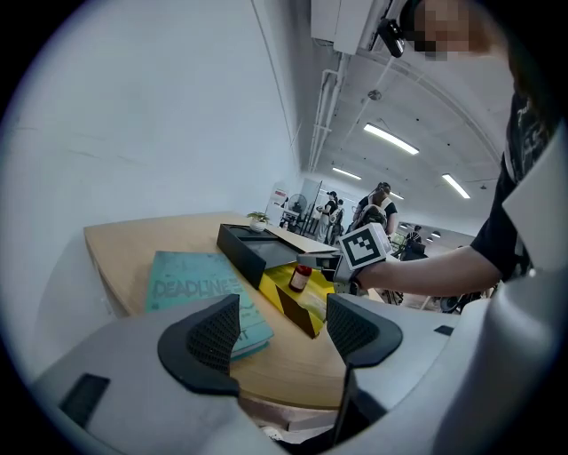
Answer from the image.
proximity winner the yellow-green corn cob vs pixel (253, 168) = Not in this picture.
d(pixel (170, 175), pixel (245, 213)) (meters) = 1.118
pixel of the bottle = (300, 277)
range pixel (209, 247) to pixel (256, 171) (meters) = 1.313
